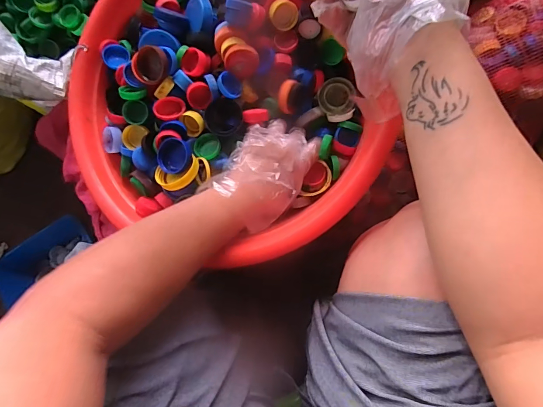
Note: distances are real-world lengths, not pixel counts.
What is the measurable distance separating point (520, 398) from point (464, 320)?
52mm

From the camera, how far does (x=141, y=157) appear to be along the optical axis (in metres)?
0.41

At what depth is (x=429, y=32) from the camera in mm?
237

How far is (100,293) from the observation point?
0.755ft

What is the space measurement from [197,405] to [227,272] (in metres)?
0.28

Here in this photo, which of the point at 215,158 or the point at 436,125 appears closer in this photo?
the point at 436,125

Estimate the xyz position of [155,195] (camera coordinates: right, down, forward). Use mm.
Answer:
(-138, -10, 415)

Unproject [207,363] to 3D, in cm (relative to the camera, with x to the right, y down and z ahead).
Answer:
(-6.3, 15.5, 35.1)

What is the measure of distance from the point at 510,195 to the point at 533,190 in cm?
1.4

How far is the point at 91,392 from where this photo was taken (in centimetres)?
20.1

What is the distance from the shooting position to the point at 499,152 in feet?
0.71

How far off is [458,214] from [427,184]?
0.03 meters

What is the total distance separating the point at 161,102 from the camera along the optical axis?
15.34 inches

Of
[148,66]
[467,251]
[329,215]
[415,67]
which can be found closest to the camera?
[467,251]

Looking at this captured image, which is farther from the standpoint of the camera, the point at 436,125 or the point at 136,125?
the point at 136,125

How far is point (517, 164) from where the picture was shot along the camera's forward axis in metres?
0.21

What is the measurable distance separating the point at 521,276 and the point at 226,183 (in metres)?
0.25

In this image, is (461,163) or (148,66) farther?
(148,66)

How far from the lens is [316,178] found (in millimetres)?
434

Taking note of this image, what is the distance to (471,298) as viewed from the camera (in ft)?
0.74

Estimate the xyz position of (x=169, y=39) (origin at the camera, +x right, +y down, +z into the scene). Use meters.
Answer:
(-0.118, -0.191, 0.392)

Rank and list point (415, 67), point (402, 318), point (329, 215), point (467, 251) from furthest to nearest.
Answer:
point (329, 215) > point (402, 318) > point (415, 67) > point (467, 251)

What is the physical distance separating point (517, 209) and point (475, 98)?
0.08 meters
